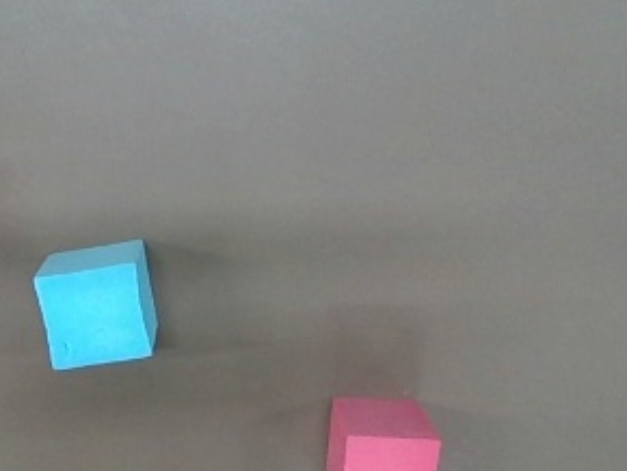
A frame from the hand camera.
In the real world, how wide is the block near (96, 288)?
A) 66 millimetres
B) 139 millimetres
A
